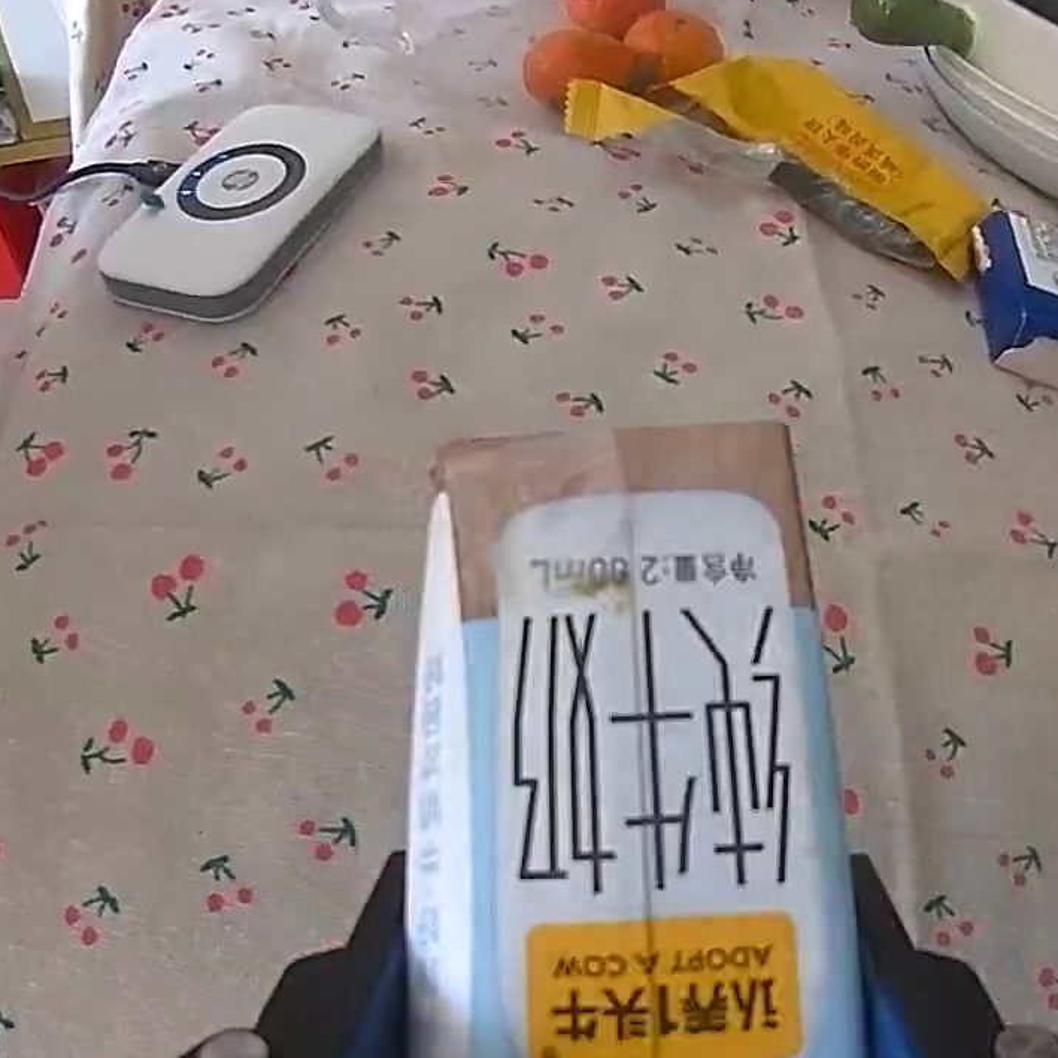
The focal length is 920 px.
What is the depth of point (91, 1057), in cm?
14.9
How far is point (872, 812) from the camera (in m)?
0.194
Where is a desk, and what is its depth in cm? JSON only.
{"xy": [220, 546], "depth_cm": 20.2}
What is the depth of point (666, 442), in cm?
11.4
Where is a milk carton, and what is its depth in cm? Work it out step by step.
Position in the image: (637, 905)
Edges: (407, 931), (854, 909)
Span in the image = sqrt((854 - 407)**2 + (931 - 909)**2) = 448 px
Actual span ~ 4.9 cm
Depth = focal length * actual span / span in the image = 920 * 4.9 / 448 = 10.1 cm
